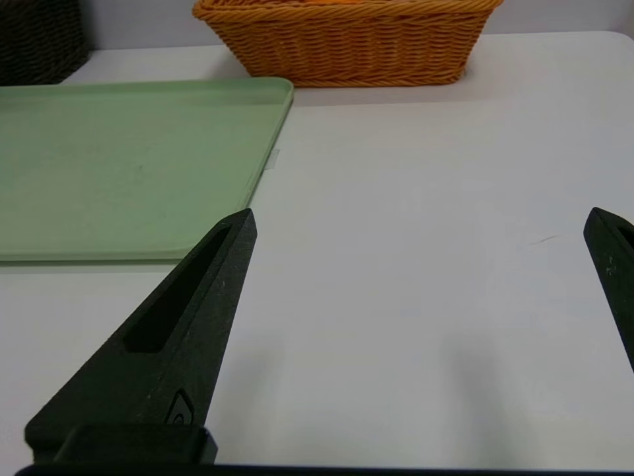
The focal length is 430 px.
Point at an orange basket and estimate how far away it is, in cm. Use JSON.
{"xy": [323, 43], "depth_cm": 41.4}
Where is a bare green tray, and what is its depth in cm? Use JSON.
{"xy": [106, 169], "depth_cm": 34.1}
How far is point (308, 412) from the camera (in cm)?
19.1
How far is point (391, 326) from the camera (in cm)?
22.2
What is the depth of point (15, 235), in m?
0.29
